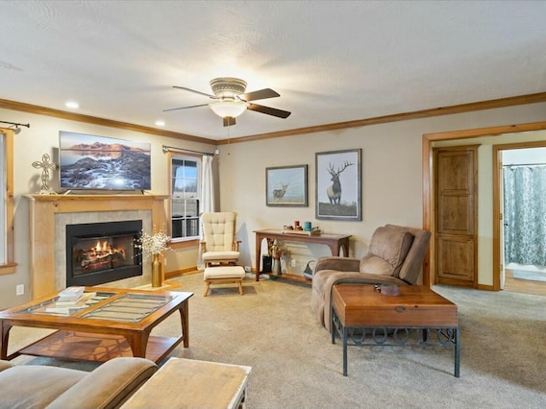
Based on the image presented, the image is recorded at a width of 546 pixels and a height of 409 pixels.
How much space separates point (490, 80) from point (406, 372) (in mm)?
2735

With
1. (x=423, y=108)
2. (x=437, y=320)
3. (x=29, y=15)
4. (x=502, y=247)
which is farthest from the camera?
(x=502, y=247)

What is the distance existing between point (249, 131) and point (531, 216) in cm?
525

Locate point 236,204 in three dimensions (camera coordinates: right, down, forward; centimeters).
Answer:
(-69, -1, 620)

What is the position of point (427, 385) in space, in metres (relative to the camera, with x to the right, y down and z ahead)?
(1.10, 1.29, 2.32)

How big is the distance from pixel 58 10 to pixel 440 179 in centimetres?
531

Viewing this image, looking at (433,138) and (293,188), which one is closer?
(433,138)

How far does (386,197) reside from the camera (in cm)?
451

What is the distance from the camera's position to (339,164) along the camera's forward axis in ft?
16.2

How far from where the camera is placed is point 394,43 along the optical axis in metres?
2.35

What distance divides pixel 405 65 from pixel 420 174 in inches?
72.9

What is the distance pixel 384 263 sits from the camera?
3427 mm

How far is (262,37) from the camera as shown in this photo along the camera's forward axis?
224cm

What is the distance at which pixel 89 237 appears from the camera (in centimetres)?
439

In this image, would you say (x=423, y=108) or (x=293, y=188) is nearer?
(x=423, y=108)

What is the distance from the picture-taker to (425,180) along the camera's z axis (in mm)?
4180

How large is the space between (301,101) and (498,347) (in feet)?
10.2

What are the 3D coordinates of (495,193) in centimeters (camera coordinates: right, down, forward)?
(332, -16, 486)

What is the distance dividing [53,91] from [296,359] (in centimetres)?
357

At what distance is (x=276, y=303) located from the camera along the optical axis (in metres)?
4.12

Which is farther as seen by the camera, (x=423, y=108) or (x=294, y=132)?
(x=294, y=132)

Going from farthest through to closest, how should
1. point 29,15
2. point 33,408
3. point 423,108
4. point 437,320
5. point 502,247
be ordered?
point 502,247 → point 423,108 → point 437,320 → point 29,15 → point 33,408

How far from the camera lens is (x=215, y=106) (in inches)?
113
